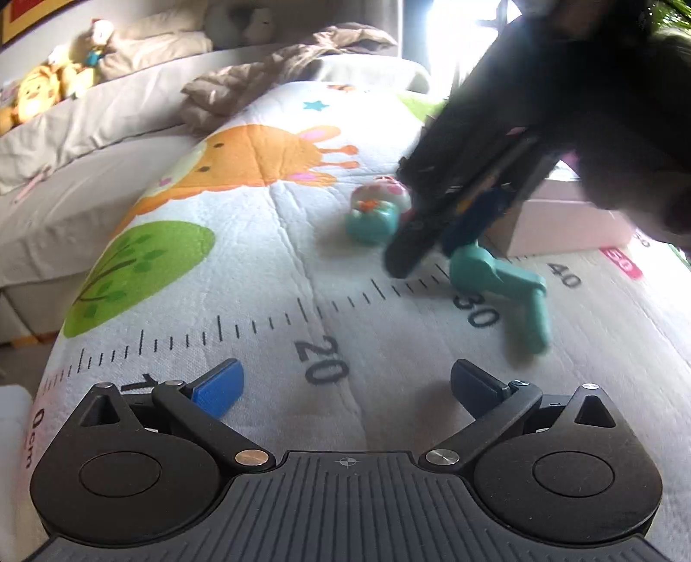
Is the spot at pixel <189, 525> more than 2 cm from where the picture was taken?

Yes.

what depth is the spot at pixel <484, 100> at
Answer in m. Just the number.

0.092

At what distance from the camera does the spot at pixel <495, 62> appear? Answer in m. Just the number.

0.081

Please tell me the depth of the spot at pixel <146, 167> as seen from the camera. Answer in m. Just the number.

0.651

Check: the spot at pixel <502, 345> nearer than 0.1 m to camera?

No.

